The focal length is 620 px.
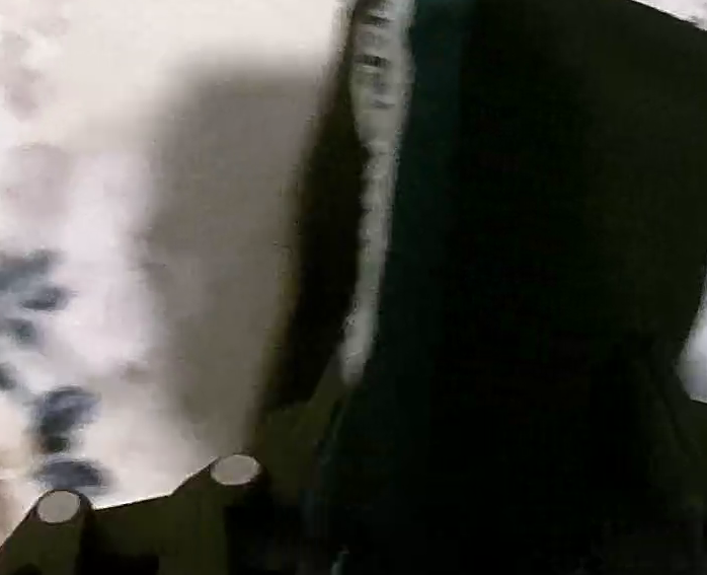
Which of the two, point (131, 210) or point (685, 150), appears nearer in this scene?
point (685, 150)

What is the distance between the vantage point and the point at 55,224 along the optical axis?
205 millimetres

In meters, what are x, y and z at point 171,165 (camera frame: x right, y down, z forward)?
(-0.067, -0.041, 0.216)

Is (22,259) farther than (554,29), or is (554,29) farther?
(22,259)

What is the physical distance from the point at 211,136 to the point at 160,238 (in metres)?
0.04

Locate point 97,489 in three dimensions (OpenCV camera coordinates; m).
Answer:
(-0.091, 0.071, 0.196)

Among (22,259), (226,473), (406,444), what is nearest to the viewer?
(226,473)

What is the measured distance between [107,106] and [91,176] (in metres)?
0.03

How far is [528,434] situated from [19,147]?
0.20 metres

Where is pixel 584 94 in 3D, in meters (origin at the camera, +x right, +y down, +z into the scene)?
(0.049, -0.041, 0.121)

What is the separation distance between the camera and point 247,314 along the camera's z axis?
8.49 inches

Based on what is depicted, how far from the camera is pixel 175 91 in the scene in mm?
219

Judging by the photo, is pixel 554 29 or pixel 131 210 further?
pixel 131 210

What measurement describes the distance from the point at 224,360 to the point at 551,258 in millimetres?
131

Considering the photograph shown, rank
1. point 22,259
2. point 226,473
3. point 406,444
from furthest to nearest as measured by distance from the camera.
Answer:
point 22,259
point 406,444
point 226,473

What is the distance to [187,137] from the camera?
0.22m

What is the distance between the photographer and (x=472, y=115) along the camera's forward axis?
120mm

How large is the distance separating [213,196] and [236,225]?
14 mm

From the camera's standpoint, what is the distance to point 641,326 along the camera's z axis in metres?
0.12

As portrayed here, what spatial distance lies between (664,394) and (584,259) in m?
0.03

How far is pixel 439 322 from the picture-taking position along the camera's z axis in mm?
112

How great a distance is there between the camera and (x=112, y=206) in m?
0.21

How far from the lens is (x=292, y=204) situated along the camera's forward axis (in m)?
0.22
